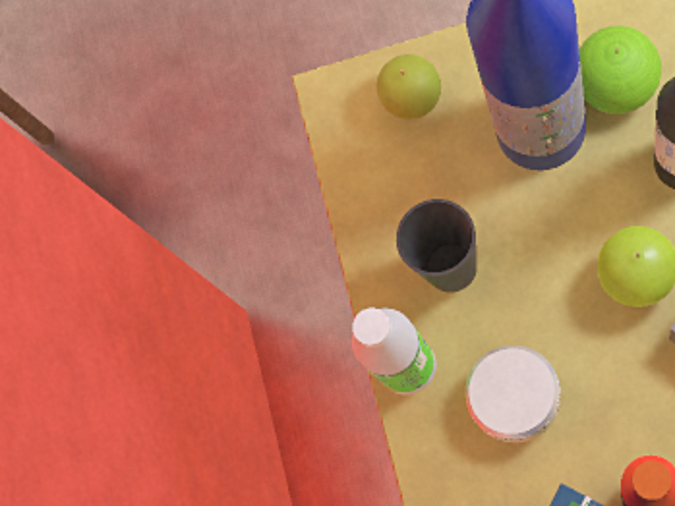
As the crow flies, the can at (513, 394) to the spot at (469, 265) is 12 centimetres.
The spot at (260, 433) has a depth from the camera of 183 centimetres.
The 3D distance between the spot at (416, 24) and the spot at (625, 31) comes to 96 centimetres.
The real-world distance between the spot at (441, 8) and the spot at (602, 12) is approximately 87 centimetres.
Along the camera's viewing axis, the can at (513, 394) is 109 centimetres out.
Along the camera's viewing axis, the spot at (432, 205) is 110 centimetres out.
